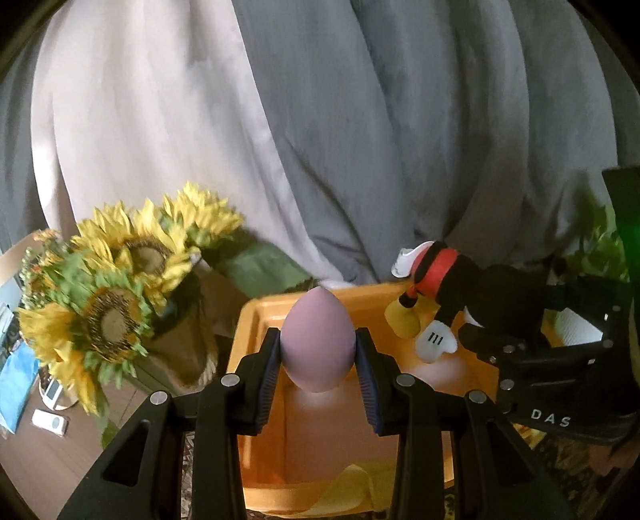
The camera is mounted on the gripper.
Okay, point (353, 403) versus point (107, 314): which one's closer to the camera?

point (107, 314)

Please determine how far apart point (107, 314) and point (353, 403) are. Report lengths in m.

0.274 m

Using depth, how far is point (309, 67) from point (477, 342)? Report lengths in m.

0.283 m

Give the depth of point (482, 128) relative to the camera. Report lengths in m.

0.198 m

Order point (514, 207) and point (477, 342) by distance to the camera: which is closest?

point (477, 342)

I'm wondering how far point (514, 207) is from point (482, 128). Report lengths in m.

0.107 m

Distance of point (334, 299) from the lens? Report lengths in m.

0.112 m

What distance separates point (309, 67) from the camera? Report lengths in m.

0.189 m

